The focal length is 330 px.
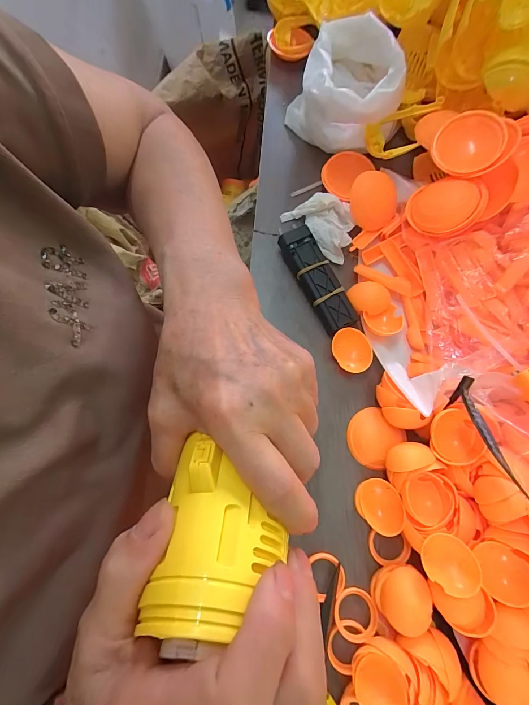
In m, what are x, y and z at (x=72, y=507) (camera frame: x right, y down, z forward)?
(-0.097, 0.078, 0.164)

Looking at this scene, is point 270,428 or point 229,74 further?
point 229,74

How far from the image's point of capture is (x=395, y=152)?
32.5 cm

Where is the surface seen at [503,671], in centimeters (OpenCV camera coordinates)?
(16.2, 21.7, 22.2)

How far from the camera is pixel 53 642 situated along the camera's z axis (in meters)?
0.153

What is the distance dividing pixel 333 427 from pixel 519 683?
7.97 inches

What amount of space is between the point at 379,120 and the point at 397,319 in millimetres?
192

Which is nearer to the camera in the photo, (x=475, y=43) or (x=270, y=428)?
(x=270, y=428)

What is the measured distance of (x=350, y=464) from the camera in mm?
300

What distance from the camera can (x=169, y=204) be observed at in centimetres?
20.6

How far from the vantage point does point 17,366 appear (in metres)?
0.141

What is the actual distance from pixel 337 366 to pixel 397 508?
0.429 feet

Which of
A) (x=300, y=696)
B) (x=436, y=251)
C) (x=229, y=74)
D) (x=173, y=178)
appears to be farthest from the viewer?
(x=229, y=74)

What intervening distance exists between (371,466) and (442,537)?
72 mm

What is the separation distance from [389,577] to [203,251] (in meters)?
0.283

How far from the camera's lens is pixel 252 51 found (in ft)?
1.920

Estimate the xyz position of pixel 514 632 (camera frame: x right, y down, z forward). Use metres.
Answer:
(0.170, 0.191, 0.223)

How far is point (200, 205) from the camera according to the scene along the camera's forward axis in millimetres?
210

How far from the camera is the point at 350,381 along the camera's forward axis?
0.315 meters

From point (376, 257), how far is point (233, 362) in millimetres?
255

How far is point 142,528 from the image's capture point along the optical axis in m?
0.125

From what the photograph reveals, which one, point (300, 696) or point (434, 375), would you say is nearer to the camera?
point (300, 696)

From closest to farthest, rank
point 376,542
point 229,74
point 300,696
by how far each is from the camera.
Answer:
point 300,696
point 376,542
point 229,74
